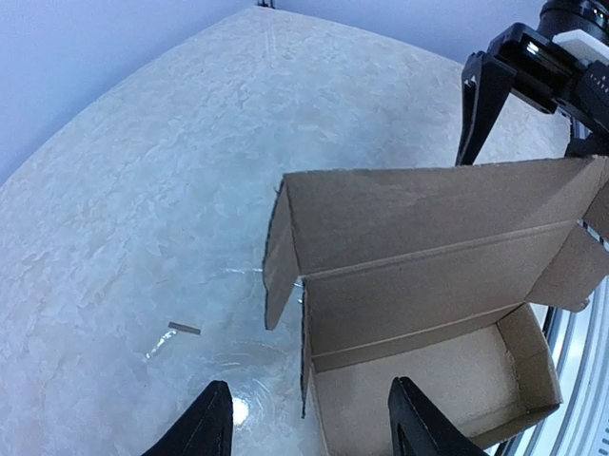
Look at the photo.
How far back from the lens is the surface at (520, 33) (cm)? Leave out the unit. 13.3
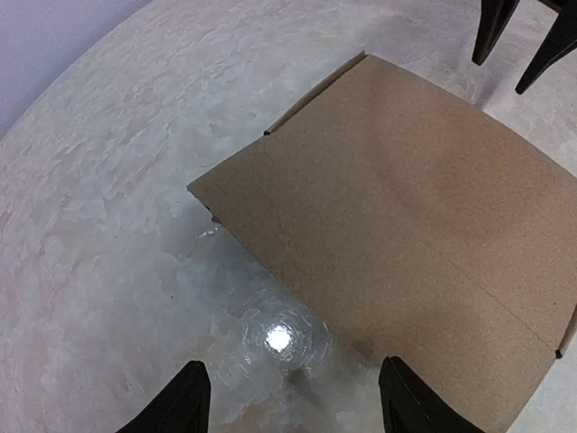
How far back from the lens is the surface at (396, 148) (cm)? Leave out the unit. 19.4
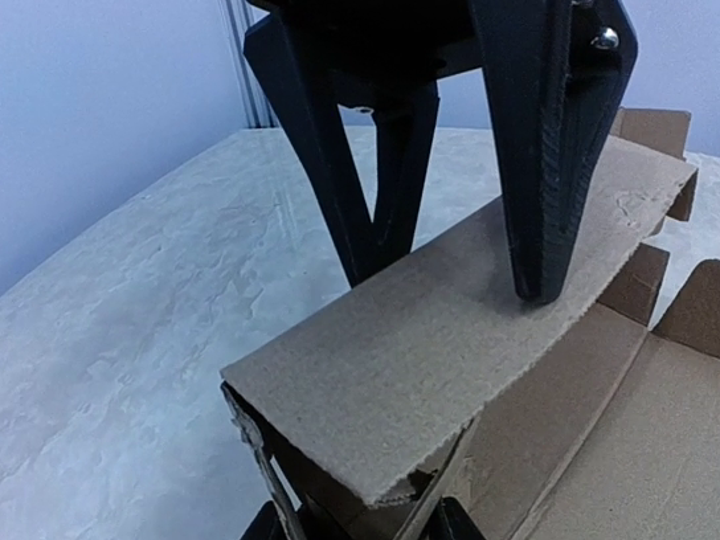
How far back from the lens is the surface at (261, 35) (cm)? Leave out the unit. 10.9
